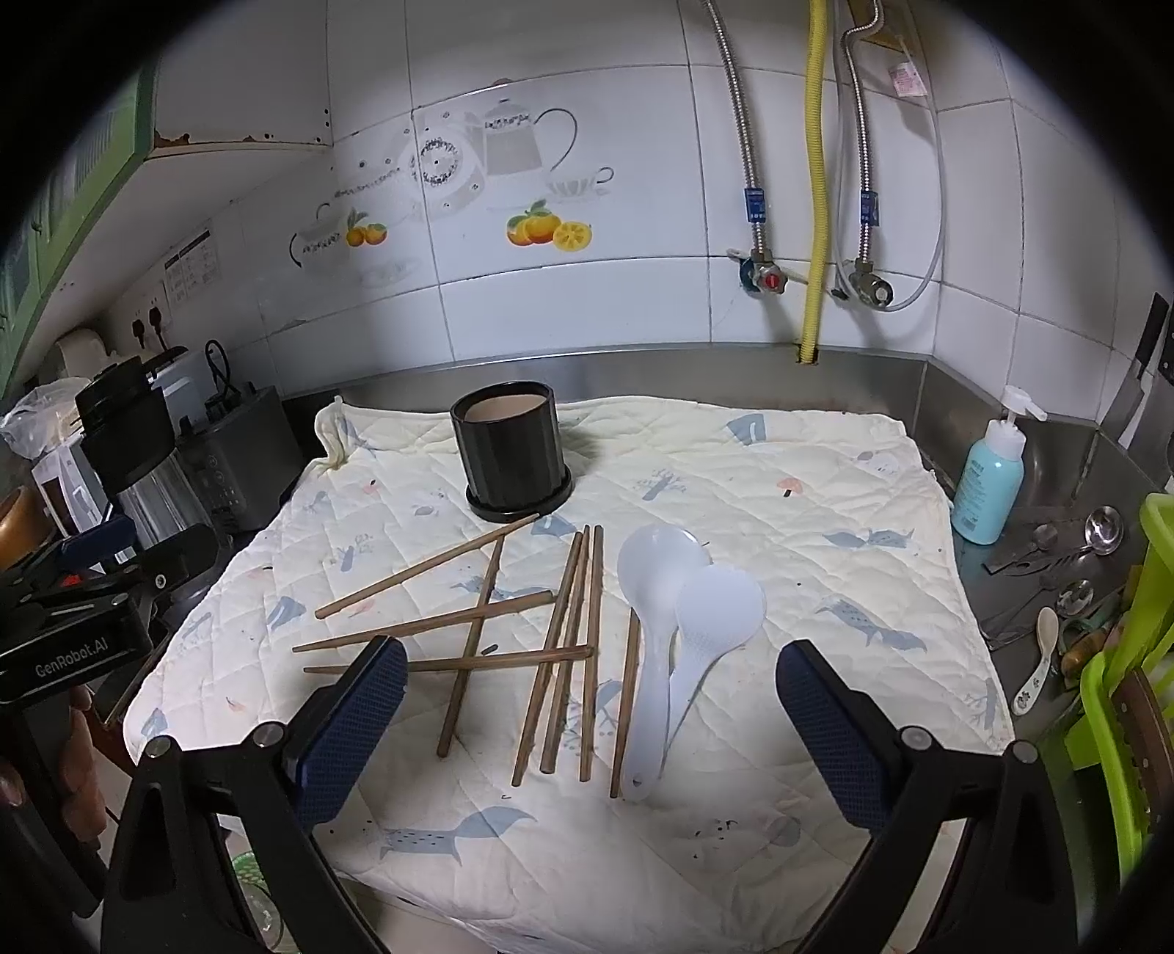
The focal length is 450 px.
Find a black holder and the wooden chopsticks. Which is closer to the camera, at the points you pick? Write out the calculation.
Black holder: pixel (511, 452), depth: about 40.7 cm
Wooden chopsticks: pixel (470, 617), depth: about 34.4 cm
Compare the depths: 34.4 < 40.7
Answer: wooden chopsticks
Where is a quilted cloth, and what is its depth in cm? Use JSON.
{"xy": [808, 514], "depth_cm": 39.9}
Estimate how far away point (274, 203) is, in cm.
41.9
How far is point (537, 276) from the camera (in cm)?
49.0
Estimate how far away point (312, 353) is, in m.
0.567
